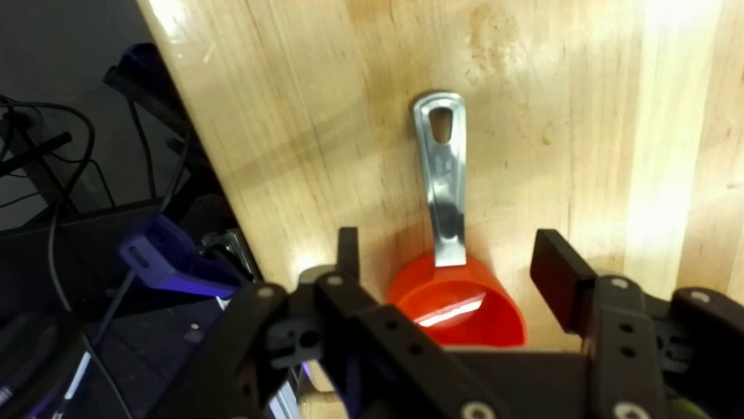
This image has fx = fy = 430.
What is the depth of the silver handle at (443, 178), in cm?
20.0
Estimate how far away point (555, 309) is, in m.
0.147
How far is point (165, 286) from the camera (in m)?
0.247
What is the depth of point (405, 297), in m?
0.193
